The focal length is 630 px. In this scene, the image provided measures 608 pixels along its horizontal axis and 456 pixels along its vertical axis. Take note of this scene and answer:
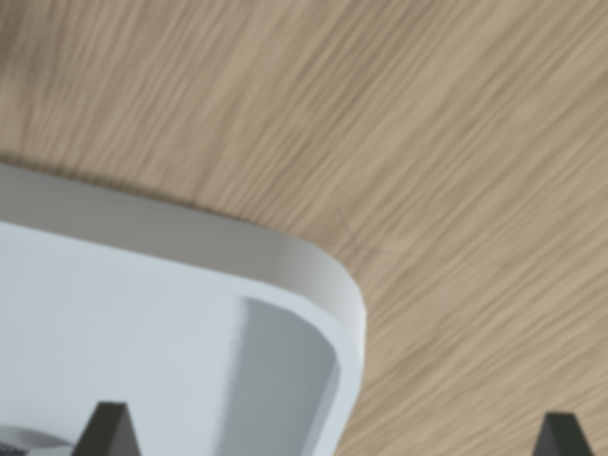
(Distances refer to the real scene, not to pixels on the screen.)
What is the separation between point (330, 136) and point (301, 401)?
0.114 m

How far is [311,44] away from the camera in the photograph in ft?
0.533

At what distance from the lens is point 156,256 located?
17.8 centimetres

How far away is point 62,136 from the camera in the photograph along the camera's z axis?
0.616 feet

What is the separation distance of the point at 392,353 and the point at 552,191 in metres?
0.083

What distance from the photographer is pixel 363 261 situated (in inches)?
7.95

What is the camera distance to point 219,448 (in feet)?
0.879

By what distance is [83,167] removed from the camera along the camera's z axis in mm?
193

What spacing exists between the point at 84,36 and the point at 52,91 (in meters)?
0.020

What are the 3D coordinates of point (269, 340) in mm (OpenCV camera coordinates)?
(-12, 40, 224)

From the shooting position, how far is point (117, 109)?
180 millimetres

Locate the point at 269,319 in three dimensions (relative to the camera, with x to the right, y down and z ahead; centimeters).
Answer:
(-1.2, 3.2, 21.8)

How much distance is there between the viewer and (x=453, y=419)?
24.4cm

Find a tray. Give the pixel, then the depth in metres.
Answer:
[136,343], 0.233 metres
